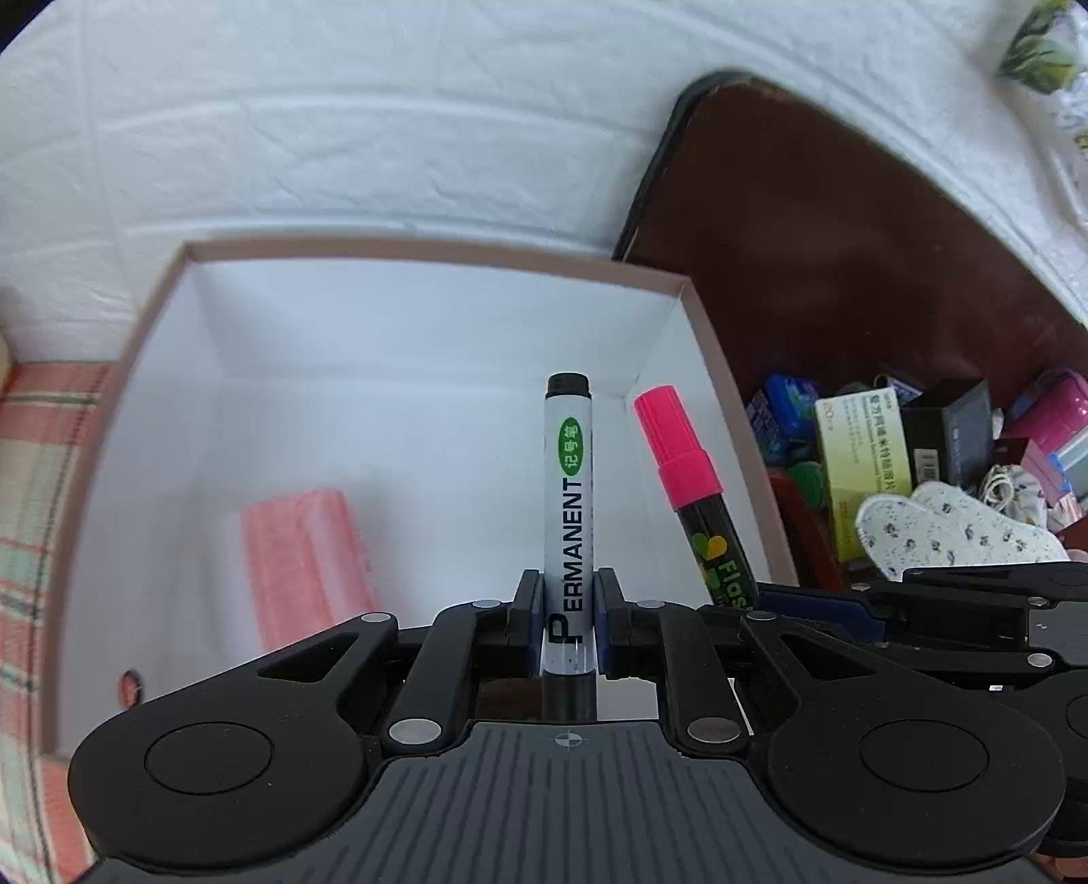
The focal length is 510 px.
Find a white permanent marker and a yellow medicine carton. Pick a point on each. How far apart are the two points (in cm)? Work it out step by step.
White permanent marker: at (568, 504), depth ≈ 14.7 cm
Yellow medicine carton: at (861, 470), depth ≈ 32.4 cm
Gap across the image ≈ 21.4 cm
Depth gap = 32.4 - 14.7 = 17.7 cm
Distance = √(gap across the image² + depth gap²) = √(21.4² + 17.7²) = 27.8 cm
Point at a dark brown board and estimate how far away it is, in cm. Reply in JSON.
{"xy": [817, 225], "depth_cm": 25.8}
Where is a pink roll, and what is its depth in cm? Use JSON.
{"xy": [307, 558], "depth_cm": 23.0}
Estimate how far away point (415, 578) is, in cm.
27.4
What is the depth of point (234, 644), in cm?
20.3
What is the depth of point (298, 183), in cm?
21.7
